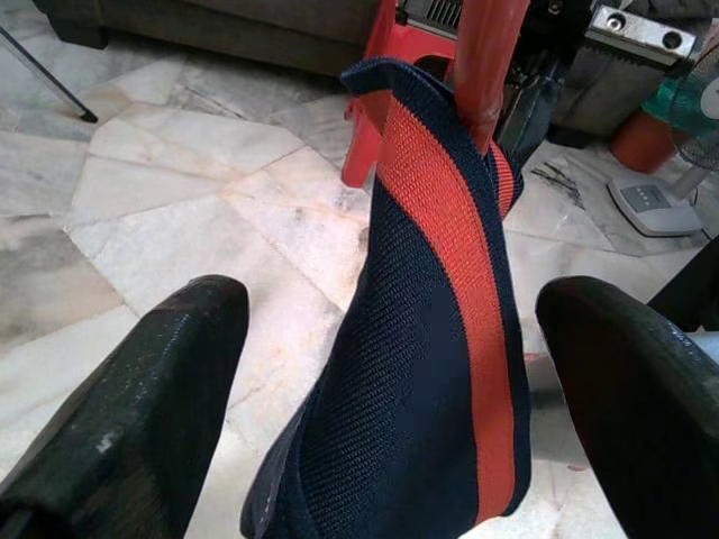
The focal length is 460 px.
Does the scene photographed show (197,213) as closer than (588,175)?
Yes

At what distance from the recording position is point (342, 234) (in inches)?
43.84

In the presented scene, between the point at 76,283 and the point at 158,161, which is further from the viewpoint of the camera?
the point at 158,161

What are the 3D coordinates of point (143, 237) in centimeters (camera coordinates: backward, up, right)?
(-98.1, 6.8, -48.1)

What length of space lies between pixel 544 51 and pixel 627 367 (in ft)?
0.44

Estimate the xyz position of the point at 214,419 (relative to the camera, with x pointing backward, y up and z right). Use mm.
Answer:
(-80, -27, -27)

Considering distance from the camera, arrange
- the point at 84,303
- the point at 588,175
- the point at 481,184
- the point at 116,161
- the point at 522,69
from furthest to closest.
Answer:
the point at 588,175, the point at 116,161, the point at 84,303, the point at 522,69, the point at 481,184

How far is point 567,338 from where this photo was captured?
91 mm

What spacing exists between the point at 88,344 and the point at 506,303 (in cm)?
91.7

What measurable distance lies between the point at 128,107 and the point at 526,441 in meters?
1.36

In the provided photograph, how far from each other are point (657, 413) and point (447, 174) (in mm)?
54

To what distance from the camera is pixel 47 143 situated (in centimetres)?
107.2

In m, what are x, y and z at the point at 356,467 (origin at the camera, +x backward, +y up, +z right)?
(-0.088, -0.039, -0.002)

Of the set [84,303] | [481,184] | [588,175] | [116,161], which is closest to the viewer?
[481,184]

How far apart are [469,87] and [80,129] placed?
1301 mm

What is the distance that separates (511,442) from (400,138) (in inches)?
3.15

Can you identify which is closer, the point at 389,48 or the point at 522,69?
the point at 522,69

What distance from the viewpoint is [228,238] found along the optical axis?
1028 mm

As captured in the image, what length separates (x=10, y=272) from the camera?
0.88m

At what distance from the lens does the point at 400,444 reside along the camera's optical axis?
0.302 ft

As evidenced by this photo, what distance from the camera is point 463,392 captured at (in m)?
0.10

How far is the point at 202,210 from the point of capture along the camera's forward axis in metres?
1.06

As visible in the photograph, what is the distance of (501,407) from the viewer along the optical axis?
0.358ft
